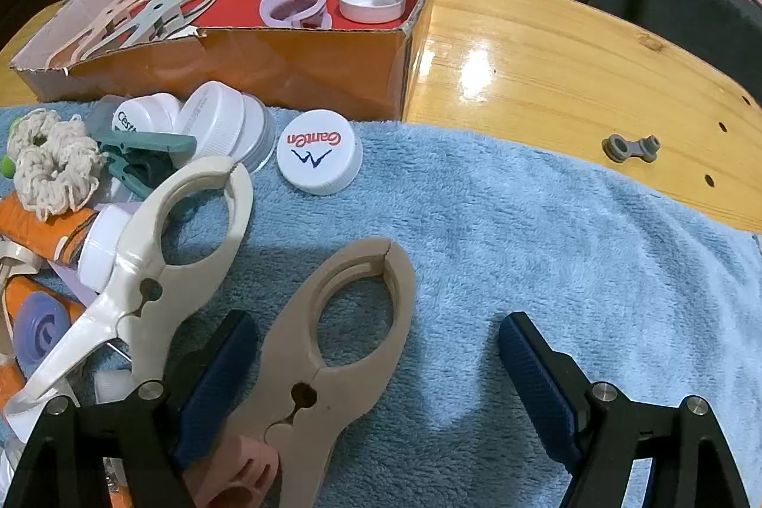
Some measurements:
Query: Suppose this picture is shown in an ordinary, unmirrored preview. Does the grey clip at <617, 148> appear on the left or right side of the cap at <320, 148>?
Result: right
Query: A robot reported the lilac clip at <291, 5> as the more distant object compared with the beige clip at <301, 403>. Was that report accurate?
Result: yes
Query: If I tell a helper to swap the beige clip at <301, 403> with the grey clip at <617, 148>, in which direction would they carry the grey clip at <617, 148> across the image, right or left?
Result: left
